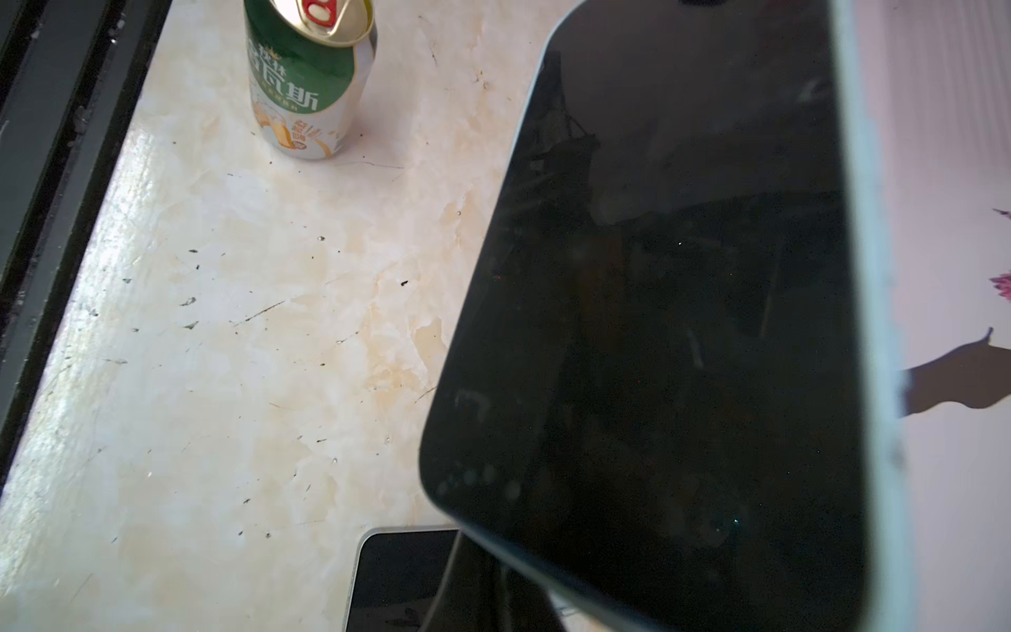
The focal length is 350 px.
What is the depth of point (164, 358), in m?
0.215
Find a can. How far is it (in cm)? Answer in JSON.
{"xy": [310, 40], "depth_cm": 17.6}
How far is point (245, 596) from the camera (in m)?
0.221
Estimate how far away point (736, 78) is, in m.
0.063
